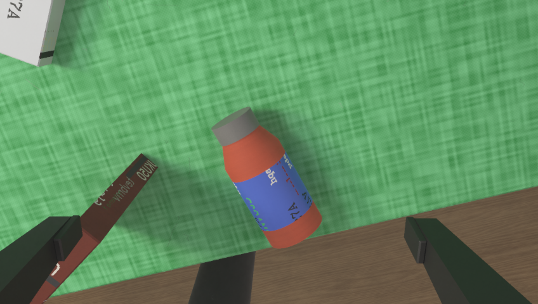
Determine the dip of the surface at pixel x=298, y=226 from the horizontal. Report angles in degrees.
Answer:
19
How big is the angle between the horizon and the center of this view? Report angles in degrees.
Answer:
73
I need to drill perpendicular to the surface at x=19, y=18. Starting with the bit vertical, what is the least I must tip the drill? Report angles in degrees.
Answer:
0
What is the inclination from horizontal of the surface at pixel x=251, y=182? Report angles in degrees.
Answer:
15
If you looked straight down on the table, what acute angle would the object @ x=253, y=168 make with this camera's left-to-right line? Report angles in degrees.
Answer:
61
